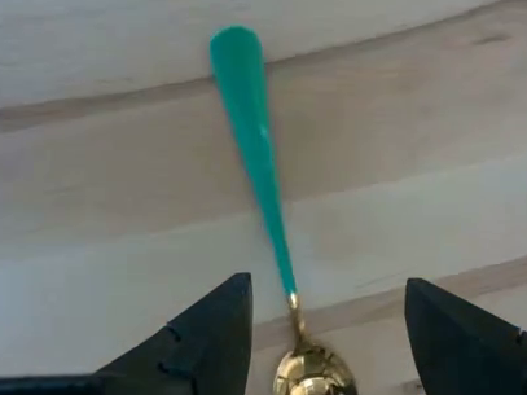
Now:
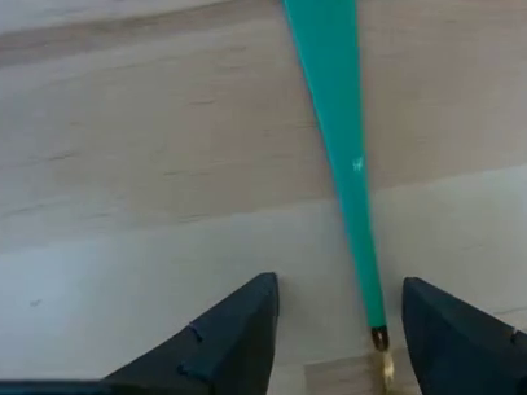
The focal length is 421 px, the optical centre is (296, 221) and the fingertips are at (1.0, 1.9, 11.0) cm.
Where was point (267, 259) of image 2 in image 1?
[214, 256]
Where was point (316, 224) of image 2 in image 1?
[245, 229]
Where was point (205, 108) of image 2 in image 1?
[164, 153]
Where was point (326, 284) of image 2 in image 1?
[258, 269]
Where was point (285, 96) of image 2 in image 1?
[219, 144]
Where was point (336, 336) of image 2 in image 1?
[265, 304]
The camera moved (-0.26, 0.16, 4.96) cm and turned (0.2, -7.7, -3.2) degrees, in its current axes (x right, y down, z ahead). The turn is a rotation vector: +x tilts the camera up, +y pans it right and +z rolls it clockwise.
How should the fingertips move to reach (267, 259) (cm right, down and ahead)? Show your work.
Match in image 1: (214, 256)
Lens distortion: small
With the camera's turn undone = (214, 256) rotated by (-0.2, 7.7, 3.2) degrees = (270, 254)
Parallax in y = 254 − 259 = -5 px, too small to triangulate
Depth by eye ≈ 10.2 cm
Right of the camera = (x − centre x) × depth / focal length = (267 − 296) × 10.2 / 421 = -0.7 cm
Down from the camera = (y − centre y) × depth / focal length = (259 − 221) × 10.2 / 421 = 0.9 cm
From the fingertips = (right, down, depth) − fingertips = (-0.7, 0.9, 10.2) − (1.0, 1.9, 11.0) = (-1.7, -1.0, -0.8) cm
Between the fingers? maybe
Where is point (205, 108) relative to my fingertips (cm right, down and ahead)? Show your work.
Match in image 1: (164, 153)
Lens distortion: small
With the camera's turn undone = (164, 153) rotated by (-0.2, 7.7, 3.2) degrees = (228, 151)
Parallax in y = 151 − 108 = 43 px
Pixels from centre = 151 − 221 = -70 px
Depth = (focal length × move down − pixels from centre × move ahead) / parallax = (421 × 0.16 − (-70) × 4.96) / 43 = (67.36 − (-347.2)) / 43 = 414.56 / 43 = 9.6 cm
Right of the camera = (x − centre x) × depth / focal length = (205 − 296) × 9.6 / 421 = -2.1 cm
Down from the camera = (y − centre y) × depth / focal length = (108 − 221) × 9.6 / 421 = -2.6 cm
From the fingertips = (right, down, depth) − fingertips = (-2.1, -2.6, 9.6) − (1.0, 1.9, 11.0) = (-3.1, -4.5, -1.4) cm
Between the fingers? no
